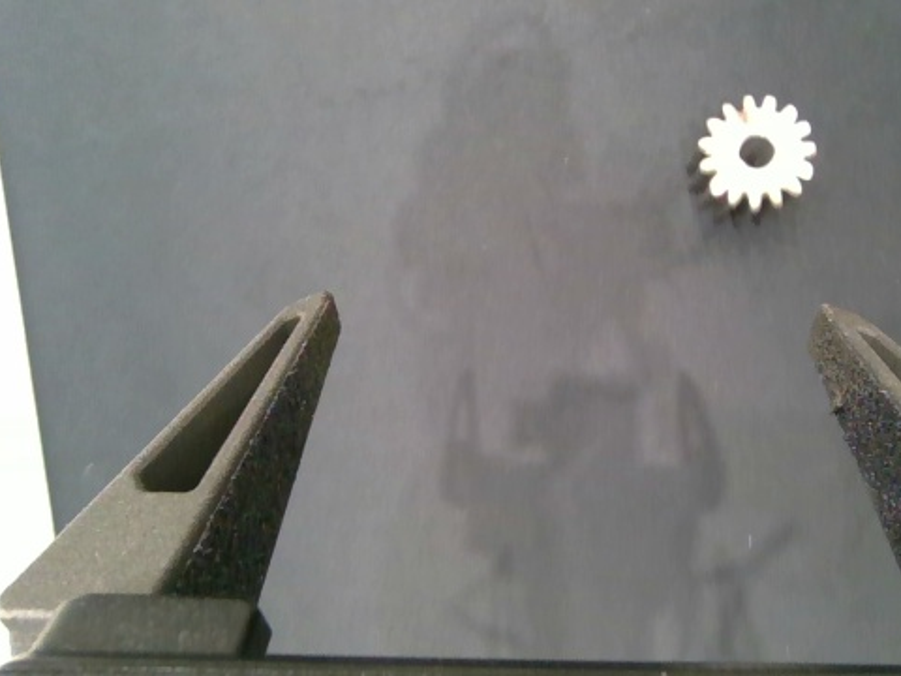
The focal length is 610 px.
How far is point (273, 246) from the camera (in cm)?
31.6
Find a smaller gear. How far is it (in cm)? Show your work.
Position in the image: (755, 168)
Endpoints: (702, 153), (813, 153)
Span in the image = 813 - 702 = 111 px
Real span ≈ 4.8 cm
Distance = focal length × real span / span in the image = 610 × 4.8 / 111 = 26.4 cm
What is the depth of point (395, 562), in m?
0.305
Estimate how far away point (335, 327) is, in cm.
12.8
